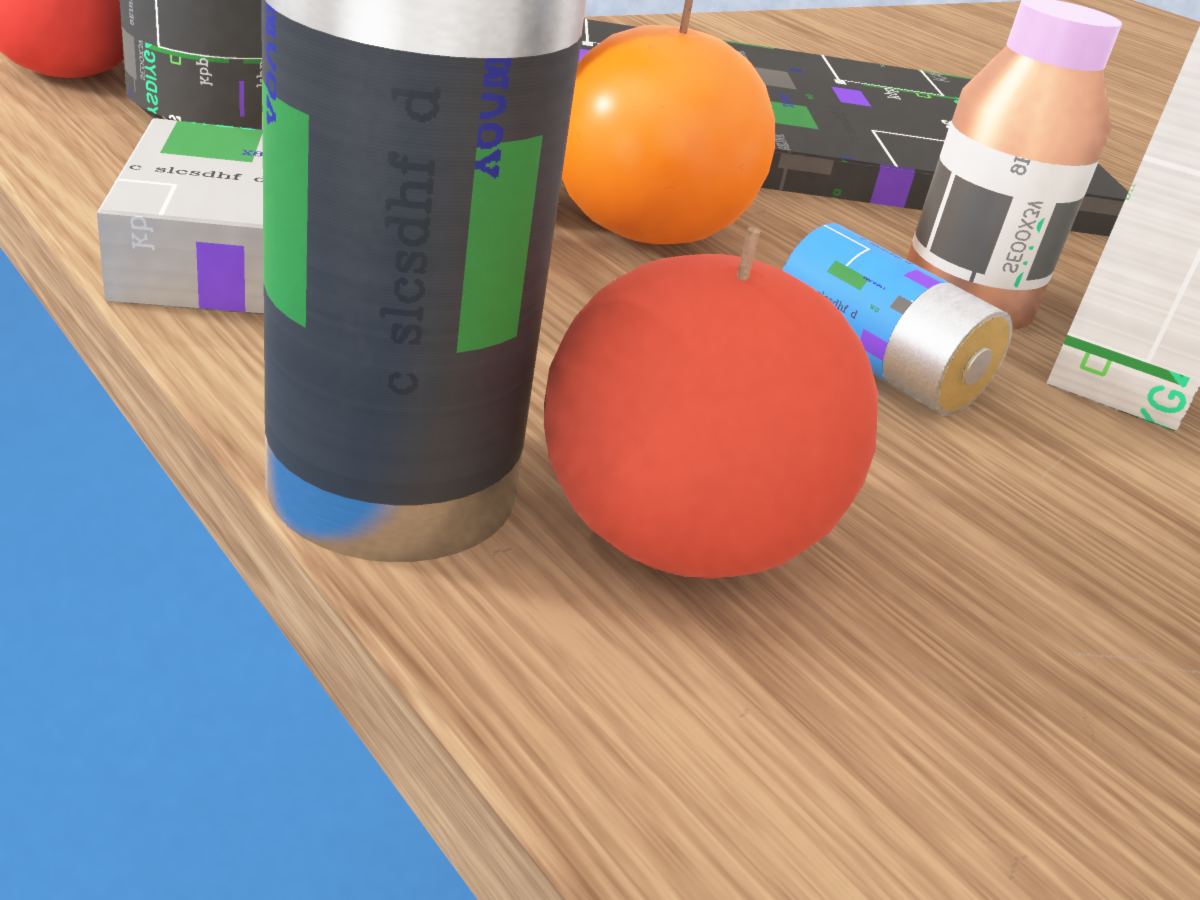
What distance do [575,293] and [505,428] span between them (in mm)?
129

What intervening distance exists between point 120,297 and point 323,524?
0.12 metres

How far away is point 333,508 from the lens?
0.23 metres

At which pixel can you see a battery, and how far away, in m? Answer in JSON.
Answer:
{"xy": [906, 318], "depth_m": 0.319}

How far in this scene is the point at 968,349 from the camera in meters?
0.31

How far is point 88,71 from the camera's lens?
43.4cm

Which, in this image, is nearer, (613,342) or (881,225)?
(613,342)

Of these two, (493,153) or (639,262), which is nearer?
(493,153)

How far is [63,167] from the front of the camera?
1.233ft

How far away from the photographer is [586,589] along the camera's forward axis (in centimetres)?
24.4

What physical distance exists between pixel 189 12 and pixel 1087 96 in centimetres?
28.9

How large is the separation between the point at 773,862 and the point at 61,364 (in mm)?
1676

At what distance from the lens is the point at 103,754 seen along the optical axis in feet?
3.66

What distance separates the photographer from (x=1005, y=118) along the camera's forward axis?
0.35 m

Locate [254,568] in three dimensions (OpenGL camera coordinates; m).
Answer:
(-0.078, -0.027, -0.263)

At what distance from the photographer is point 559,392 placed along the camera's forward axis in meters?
0.23

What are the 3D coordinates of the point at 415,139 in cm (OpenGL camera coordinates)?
(-3.0, 5.1, -19.1)
